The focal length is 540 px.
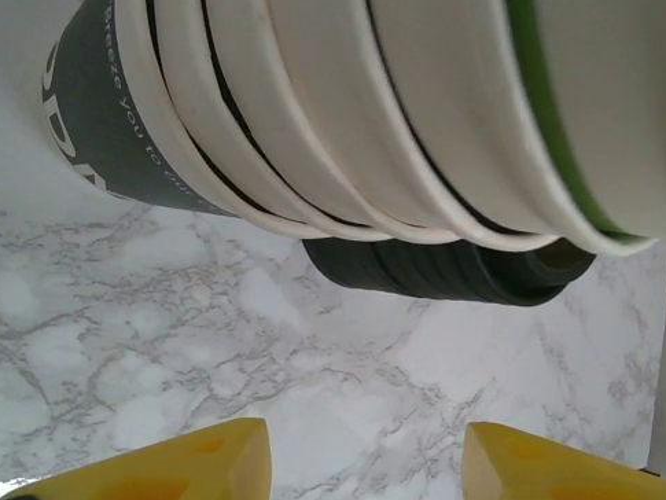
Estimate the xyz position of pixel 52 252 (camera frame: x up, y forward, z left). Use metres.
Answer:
(-0.001, 0.191, 0.097)

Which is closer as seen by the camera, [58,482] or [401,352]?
[58,482]

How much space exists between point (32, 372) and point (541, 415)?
1.310ft

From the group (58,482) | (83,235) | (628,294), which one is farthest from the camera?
(628,294)

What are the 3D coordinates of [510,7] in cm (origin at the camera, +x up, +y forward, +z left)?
(2.3, 5.2, -1.7)

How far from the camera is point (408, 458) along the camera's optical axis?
0.33 metres

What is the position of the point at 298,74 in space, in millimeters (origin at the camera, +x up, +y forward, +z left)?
(24, 77, 5)

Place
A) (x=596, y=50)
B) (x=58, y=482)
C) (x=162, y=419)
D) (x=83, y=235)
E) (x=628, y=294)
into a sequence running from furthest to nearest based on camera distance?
(x=628, y=294), (x=162, y=419), (x=83, y=235), (x=58, y=482), (x=596, y=50)

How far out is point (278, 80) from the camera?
0.08 m

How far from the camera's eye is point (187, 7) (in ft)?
0.28

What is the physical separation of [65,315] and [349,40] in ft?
0.55

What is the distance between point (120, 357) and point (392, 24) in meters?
0.18

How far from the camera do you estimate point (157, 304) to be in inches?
8.53

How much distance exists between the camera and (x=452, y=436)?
35.9cm

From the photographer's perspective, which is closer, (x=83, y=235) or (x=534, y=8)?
(x=534, y=8)

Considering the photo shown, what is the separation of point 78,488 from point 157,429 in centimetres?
16.1

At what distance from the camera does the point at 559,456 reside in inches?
2.87

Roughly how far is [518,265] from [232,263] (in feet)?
0.40

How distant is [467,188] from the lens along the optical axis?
2.83 inches

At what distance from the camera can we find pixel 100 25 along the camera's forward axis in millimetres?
122

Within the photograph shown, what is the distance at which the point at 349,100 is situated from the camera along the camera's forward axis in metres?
0.07

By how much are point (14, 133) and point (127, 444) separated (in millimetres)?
119

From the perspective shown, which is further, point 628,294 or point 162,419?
point 628,294
